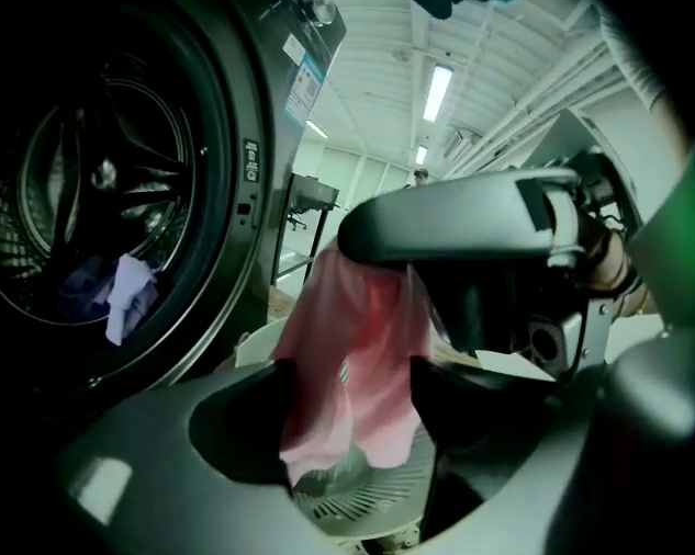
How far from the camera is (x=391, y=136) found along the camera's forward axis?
125.88 inches

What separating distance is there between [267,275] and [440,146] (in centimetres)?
435.2

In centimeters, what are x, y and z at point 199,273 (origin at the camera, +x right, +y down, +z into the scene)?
(-20.1, -0.6, 18.2)

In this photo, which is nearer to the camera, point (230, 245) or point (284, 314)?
point (230, 245)

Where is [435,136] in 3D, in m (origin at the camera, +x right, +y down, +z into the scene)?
(1.768, -2.888, 2.534)

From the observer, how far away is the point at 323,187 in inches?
32.00

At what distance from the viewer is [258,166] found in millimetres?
185

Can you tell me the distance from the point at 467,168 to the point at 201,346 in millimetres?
4411

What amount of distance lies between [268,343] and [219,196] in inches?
8.68

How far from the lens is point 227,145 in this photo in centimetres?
13.6

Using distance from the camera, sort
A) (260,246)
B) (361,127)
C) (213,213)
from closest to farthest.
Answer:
1. (213,213)
2. (260,246)
3. (361,127)

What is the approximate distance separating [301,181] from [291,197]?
0.08 m

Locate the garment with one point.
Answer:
[351, 347]

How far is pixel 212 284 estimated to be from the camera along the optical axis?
206 mm

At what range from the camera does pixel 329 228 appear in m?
3.21

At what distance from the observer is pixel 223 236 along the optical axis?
195 mm

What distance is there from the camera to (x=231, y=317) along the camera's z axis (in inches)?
9.85

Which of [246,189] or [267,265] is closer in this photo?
[246,189]
